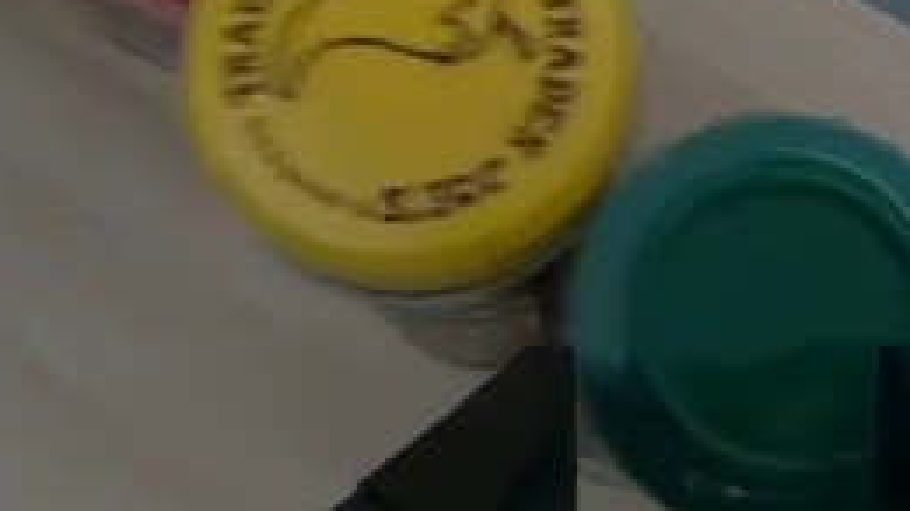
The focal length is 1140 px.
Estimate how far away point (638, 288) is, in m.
0.113
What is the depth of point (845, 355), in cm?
11.0
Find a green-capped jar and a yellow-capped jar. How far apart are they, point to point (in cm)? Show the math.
Green-capped jar: pixel (782, 320), depth ≈ 11.1 cm
Yellow-capped jar: pixel (407, 78), depth ≈ 11.8 cm
Offset in the image plane ≈ 4.5 cm
Depth offset = 11.8 - 11.1 = 0.7 cm
Total distance = √(offset in the image plane² + depth offset²) = √(4.5² + 0.7²) = 4.6 cm
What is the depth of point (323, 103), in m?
0.118
